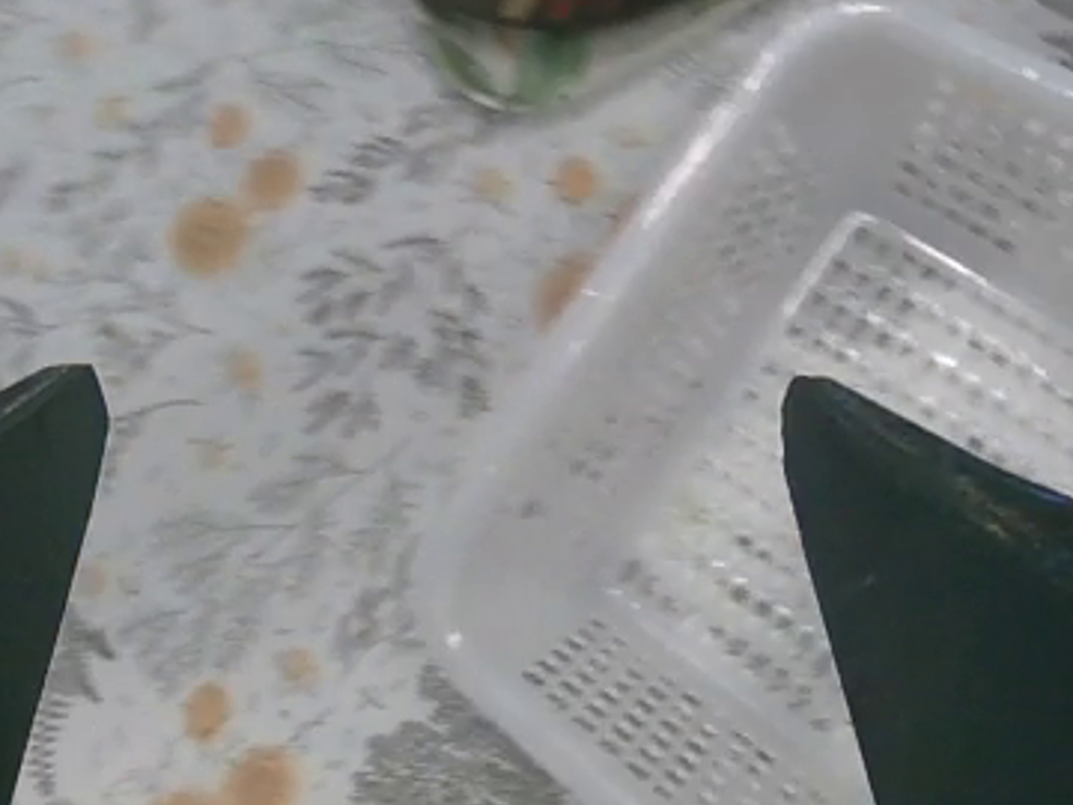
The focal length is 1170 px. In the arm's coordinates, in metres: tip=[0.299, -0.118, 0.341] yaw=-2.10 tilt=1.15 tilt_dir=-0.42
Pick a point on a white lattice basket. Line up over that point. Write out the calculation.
White lattice basket: at (922, 216)
Spot straight below the gripper: (652, 509)
Offset right in the image: about 0.110 m
Offset up in the image: about 0.111 m
Image right, in the arm's axes = (cos(yaw), sin(yaw)) = (cos(-2.10), sin(-2.10)) = (-0.505, -0.863)
Image up, in the arm's axes = (-sin(yaw), cos(yaw)) = (0.863, -0.505)
Move = offset right * image right + offset up * image up = 0.110 * (-0.505, -0.863) + 0.111 * (0.863, -0.505) = (0.040, -0.151) m
Goal = tip + move = (0.299, -0.118) + (0.040, -0.151) = (0.339, -0.269) m
Distance to move = sqrt(0.040^2 + (-0.151)^2) = 0.156 m
Lined up to begin with (within 0.02 m)? 0.156 >= 0.02, so no
